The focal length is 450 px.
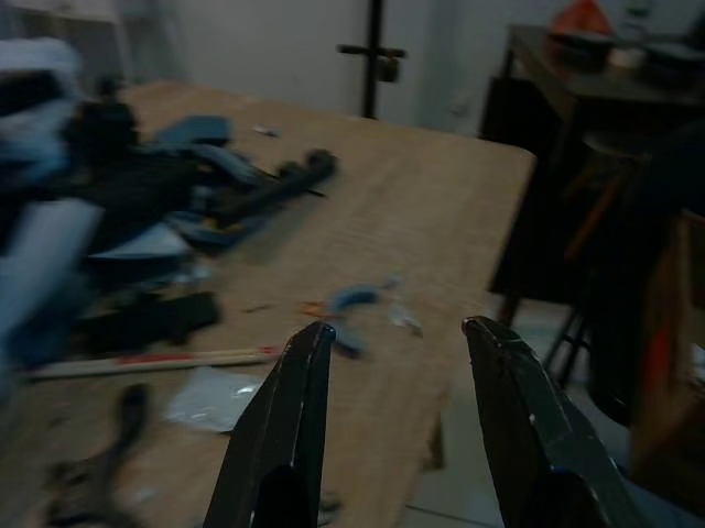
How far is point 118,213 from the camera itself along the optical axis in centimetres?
34.1

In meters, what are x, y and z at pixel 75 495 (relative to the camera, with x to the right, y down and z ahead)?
(-0.137, 0.113, 0.220)

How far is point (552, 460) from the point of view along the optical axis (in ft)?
0.21

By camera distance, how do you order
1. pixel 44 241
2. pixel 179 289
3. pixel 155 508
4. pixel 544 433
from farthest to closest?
pixel 179 289, pixel 44 241, pixel 155 508, pixel 544 433

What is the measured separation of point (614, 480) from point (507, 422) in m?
0.02

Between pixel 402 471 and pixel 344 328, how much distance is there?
0.11m

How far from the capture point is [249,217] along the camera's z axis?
1.302 ft

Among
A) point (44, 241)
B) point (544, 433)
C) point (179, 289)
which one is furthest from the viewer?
point (179, 289)

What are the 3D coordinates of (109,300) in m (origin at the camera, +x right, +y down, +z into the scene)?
(-0.178, 0.027, 0.323)

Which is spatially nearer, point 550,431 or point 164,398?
point 550,431

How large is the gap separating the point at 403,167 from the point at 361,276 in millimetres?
220

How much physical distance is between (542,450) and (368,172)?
48.4cm

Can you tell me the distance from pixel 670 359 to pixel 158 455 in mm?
615

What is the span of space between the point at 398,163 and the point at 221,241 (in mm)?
254

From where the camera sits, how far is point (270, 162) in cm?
54.0

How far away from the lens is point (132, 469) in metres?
0.23

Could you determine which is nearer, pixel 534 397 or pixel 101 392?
pixel 534 397

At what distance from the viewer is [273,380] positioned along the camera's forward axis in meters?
0.08

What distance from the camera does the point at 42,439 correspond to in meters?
0.24

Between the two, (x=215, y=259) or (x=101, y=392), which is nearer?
(x=101, y=392)

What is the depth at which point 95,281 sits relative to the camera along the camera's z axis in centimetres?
32.4

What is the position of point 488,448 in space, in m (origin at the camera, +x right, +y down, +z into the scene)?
(0.026, 0.036, 0.089)

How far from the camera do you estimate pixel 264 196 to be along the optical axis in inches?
16.20
